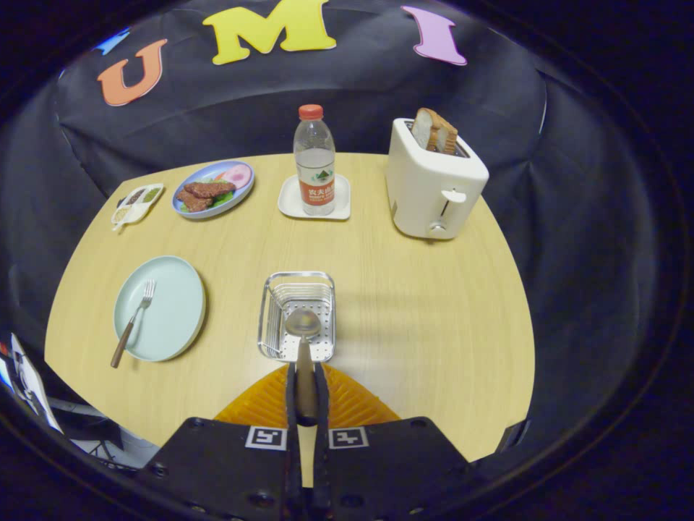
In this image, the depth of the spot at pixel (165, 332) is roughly 27 cm.
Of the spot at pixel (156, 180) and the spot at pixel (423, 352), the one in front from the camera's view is the spot at pixel (423, 352).
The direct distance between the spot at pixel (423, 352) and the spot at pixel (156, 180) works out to 86 cm.
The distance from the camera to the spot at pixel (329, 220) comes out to 42 cm.
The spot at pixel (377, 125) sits 57 cm from the camera.
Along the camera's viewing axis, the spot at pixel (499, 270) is 37 cm out.
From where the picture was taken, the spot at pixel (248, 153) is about 64 cm away.
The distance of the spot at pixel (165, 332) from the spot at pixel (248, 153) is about 66 cm.
